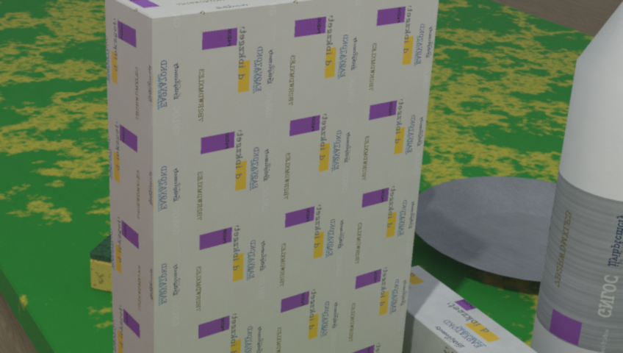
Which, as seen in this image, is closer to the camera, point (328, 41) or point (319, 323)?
point (328, 41)

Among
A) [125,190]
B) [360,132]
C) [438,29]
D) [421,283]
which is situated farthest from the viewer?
[438,29]

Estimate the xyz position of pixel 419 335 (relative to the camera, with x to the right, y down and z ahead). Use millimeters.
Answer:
(79, 116, 750)

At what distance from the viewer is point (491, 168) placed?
1.128 m

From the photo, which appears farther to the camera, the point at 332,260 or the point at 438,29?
the point at 438,29

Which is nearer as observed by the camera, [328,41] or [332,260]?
[328,41]

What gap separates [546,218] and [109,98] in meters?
0.549

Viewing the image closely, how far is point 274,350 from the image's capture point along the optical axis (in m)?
0.662

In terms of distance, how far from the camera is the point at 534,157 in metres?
1.164

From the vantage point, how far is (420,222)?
0.946m

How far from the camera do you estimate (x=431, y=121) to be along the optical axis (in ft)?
4.122

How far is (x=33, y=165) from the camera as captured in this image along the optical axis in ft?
3.498

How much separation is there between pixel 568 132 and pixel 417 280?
178 mm

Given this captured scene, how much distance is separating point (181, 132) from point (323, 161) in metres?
0.106

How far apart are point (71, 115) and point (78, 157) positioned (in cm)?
13.1

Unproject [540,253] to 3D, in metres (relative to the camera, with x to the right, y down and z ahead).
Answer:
(0.208, 0.070, 0.934)

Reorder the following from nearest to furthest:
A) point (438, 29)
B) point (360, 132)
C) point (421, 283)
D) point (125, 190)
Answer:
point (125, 190) → point (360, 132) → point (421, 283) → point (438, 29)

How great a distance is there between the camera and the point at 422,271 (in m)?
0.817

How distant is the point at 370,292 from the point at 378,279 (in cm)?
1.1

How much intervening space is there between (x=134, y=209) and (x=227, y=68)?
0.099 meters

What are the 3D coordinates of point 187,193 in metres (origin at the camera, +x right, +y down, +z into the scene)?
(-0.070, 0.009, 0.577)

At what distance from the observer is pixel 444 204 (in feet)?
3.277

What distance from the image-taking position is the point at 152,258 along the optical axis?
1.905ft
